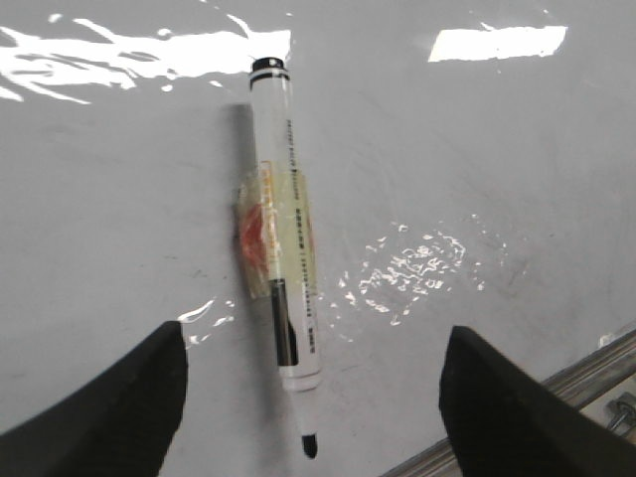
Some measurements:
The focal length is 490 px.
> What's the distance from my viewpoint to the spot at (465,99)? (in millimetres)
259 mm
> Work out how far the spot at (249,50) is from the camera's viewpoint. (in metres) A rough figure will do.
0.20 m
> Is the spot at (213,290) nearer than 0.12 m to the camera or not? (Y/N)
N
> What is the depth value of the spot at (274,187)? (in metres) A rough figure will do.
0.16 m
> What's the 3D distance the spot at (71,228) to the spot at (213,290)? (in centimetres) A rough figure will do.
5 cm
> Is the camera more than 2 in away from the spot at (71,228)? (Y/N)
Y
